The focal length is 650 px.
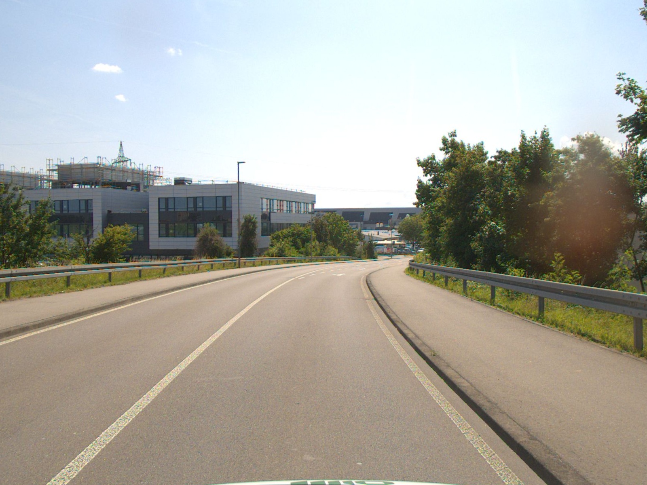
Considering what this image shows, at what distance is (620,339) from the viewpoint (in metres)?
9.15

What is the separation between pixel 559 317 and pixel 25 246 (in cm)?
2019

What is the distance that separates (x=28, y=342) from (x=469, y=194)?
2946cm

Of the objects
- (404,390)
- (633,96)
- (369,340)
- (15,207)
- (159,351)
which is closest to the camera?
(404,390)

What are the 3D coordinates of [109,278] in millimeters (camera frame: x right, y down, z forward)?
(-8129, 1314, 24598)

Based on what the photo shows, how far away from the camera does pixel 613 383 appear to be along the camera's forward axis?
6.76 metres

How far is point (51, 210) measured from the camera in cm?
2490

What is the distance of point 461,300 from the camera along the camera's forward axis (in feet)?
57.4

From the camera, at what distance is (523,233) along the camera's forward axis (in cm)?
2488

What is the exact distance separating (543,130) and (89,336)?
1876cm

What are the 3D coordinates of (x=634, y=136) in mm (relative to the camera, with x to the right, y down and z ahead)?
(6864, -2244, 14578)

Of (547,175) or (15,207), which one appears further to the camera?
(15,207)

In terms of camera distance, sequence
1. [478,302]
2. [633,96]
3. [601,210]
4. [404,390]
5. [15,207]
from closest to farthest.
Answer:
[404,390] < [633,96] < [478,302] < [601,210] < [15,207]

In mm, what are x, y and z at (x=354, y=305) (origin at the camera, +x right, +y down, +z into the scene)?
(838, 1614, 17577)

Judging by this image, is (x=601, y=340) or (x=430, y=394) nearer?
(x=430, y=394)

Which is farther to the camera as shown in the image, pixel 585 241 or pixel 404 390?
pixel 585 241

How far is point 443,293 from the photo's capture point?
66.5 feet

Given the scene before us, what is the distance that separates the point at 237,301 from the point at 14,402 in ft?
40.1

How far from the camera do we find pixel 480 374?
7382 millimetres

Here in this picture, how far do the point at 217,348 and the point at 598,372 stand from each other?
5226 millimetres

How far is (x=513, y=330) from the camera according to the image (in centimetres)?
1112

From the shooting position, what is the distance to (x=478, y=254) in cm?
3176

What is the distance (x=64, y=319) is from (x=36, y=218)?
13.9 metres
